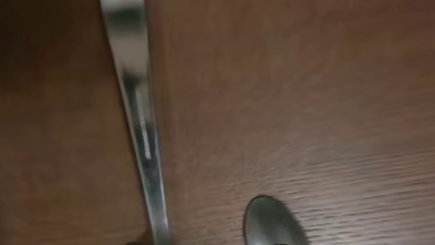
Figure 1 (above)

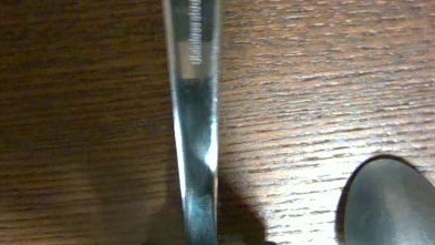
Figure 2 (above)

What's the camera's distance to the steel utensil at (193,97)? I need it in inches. 3.2 inches
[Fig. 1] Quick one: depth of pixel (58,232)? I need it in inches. 6.5 inches
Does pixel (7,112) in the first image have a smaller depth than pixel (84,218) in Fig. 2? no
